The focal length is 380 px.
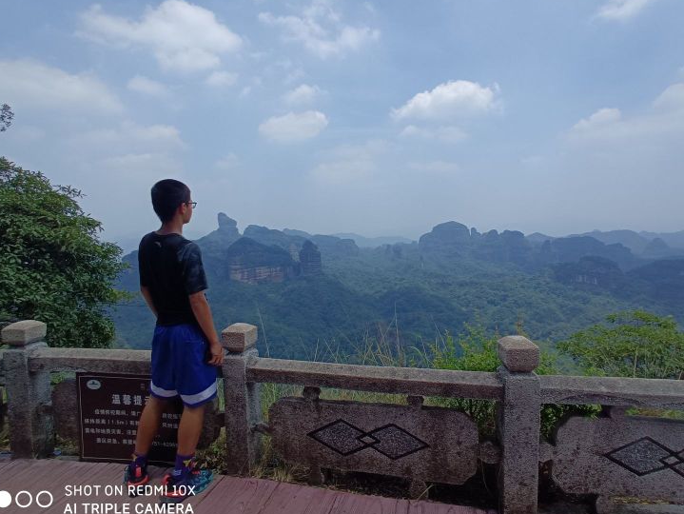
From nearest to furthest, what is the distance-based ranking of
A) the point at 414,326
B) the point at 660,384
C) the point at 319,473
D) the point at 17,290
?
the point at 660,384 < the point at 319,473 < the point at 17,290 < the point at 414,326

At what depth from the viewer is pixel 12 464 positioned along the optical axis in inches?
114

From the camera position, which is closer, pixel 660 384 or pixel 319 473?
pixel 660 384

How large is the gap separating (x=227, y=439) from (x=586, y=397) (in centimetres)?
232

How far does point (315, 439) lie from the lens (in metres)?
2.62

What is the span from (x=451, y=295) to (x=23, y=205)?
223ft

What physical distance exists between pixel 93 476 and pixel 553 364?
351cm

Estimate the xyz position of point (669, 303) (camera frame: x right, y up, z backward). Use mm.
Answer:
(54806, -7753, -61659)

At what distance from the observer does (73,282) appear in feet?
20.7

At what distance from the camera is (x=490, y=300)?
2440 inches

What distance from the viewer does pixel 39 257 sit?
232 inches

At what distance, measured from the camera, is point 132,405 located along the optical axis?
280cm

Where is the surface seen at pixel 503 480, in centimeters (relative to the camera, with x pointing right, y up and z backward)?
(97, -133, -226)

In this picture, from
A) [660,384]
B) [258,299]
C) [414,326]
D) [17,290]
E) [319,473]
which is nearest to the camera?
[660,384]

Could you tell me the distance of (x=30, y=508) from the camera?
246 cm

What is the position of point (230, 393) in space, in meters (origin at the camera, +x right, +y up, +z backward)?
(-0.76, -0.93, -2.67)

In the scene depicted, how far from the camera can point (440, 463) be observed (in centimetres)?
243

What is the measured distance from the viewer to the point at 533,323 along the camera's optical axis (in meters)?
49.3

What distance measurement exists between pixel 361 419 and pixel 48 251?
19.3 feet

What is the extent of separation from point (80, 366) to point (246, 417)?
4.18 feet

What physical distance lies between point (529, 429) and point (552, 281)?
83496 millimetres

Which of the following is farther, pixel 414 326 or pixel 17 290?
pixel 414 326

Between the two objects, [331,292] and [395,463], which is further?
[331,292]
